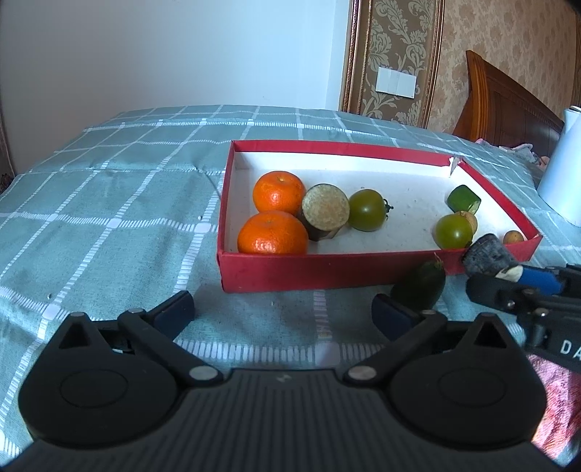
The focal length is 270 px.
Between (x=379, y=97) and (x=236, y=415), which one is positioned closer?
(x=236, y=415)

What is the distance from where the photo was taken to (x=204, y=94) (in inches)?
30.04

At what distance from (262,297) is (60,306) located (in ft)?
0.47

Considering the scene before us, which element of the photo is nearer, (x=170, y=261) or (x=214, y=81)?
(x=170, y=261)

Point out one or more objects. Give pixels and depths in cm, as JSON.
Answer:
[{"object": "red box", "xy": [327, 271], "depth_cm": 15.7}, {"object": "green tomato", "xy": [368, 210], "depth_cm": 20.6}, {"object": "dark green fruit", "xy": [418, 287], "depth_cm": 14.3}, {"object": "checked bedcover", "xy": [109, 203], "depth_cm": 23.5}]

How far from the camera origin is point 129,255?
181mm

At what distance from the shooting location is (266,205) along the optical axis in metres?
0.21

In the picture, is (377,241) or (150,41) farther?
(150,41)

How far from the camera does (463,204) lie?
0.801 feet

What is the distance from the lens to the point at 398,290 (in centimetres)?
15.5

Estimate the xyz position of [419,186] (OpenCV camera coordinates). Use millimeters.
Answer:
(172, -54, 306)

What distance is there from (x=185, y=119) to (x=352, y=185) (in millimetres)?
359

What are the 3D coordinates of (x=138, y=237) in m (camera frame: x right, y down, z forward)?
(-0.117, 0.006, 0.198)

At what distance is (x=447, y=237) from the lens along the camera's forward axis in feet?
0.65

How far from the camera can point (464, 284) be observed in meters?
0.18

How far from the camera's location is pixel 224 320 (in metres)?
0.15

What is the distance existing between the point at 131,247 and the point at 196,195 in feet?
0.29

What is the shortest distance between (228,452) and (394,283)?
0.16m
